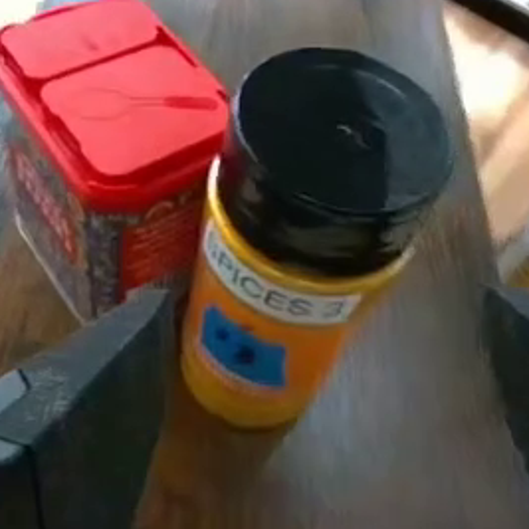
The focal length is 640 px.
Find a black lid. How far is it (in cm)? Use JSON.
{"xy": [333, 169], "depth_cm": 11.4}
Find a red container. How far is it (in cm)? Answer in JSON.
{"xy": [113, 98], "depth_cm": 15.3}
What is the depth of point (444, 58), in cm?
32.2
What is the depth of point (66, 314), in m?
0.204
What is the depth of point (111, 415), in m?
0.078
